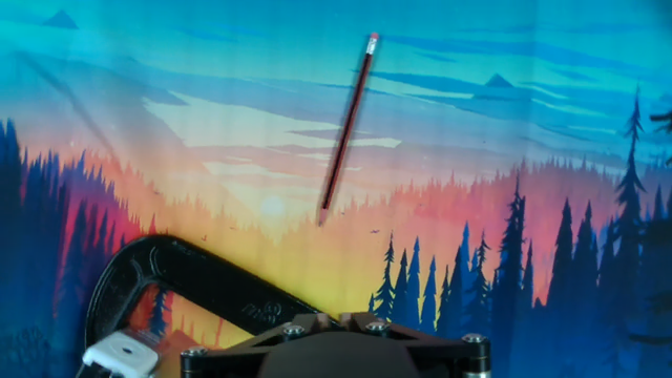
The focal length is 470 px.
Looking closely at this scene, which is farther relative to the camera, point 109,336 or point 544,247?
point 544,247

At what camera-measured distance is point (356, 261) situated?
447mm

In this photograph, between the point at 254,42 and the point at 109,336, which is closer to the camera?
the point at 109,336

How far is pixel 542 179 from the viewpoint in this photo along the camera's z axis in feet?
1.451

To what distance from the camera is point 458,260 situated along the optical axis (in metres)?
0.445

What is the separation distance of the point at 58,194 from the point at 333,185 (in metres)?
0.258

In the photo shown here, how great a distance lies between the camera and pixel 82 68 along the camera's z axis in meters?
0.447

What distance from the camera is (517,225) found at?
0.443 meters

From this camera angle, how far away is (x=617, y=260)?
442 millimetres

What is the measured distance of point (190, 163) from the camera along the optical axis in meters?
0.448

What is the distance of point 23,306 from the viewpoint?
447 millimetres

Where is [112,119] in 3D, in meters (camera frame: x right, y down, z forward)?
(-0.214, -0.072, 0.448)

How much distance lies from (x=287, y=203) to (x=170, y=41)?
188 mm

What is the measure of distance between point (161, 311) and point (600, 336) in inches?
16.20

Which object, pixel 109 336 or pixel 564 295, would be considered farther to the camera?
pixel 564 295

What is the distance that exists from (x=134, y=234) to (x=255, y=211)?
11.5 centimetres

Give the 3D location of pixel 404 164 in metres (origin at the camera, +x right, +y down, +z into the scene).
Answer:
(0.061, -0.029, 0.446)

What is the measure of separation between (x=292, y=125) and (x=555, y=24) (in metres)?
0.262

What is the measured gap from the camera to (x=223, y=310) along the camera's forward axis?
438mm

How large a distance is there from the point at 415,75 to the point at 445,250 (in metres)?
0.167

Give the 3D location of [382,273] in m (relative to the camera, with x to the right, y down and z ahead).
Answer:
(0.040, 0.074, 0.447)
